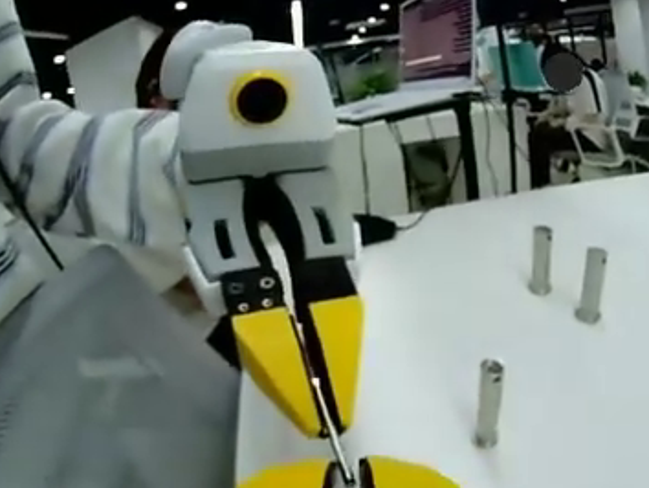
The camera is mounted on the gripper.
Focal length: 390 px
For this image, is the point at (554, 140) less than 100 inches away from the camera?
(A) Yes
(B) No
(A)
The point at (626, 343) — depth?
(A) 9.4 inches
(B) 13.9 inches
(A)
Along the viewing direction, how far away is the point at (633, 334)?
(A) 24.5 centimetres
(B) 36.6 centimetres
(A)
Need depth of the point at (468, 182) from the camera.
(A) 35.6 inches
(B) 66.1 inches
(A)
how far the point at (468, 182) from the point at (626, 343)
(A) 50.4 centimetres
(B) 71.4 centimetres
(B)
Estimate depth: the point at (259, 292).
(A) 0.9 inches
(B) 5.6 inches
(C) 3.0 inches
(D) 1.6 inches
(B)
